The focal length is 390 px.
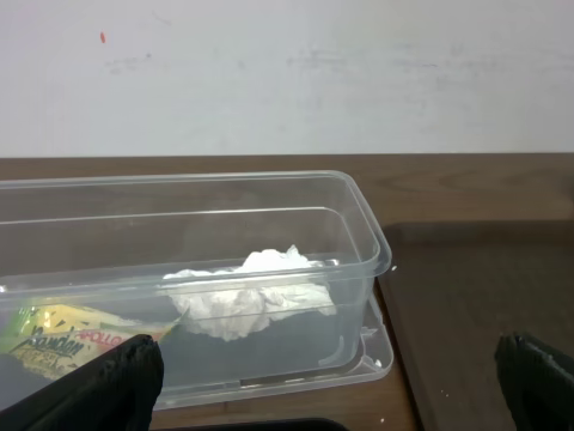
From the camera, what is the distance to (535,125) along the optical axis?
606 mm

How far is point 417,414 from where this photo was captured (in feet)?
0.810

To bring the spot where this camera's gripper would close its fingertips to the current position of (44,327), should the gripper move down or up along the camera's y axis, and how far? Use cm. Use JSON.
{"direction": "down", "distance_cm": 2.7}

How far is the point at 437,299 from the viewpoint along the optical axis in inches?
13.19

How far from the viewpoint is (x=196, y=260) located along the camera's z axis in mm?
364

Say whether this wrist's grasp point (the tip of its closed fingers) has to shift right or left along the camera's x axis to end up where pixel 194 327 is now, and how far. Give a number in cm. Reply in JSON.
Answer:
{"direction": "left", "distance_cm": 6.3}

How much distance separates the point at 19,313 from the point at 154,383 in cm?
16.1

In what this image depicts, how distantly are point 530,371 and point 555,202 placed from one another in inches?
20.39

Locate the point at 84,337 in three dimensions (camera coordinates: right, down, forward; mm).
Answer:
(-114, 69, 232)

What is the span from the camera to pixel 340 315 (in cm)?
24.5

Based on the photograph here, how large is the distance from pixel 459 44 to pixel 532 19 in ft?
0.364

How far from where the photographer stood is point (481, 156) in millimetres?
614

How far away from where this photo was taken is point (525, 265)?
1.223 feet

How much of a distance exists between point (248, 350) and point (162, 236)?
0.142m

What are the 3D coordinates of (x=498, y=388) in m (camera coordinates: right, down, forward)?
(0.148, 0.122, 0.258)

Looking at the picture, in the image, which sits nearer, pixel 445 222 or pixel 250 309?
pixel 250 309

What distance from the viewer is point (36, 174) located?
568 mm

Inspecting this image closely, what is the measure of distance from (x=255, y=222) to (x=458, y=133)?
429 mm

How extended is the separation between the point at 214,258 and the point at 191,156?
29.4cm

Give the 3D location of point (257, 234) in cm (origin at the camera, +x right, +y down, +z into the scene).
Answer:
(-2.5, 1.7, 35.4)

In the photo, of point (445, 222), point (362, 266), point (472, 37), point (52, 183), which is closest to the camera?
point (362, 266)

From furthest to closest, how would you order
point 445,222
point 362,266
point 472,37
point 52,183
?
1. point 472,37
2. point 445,222
3. point 52,183
4. point 362,266

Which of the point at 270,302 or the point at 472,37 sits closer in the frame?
the point at 270,302

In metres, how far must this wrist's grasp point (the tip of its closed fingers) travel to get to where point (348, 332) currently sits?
0.173

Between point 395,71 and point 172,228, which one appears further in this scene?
point 395,71

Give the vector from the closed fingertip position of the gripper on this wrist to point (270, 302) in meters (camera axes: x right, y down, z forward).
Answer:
(-0.018, 0.018, 0.138)

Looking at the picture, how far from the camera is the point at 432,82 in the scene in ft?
1.865
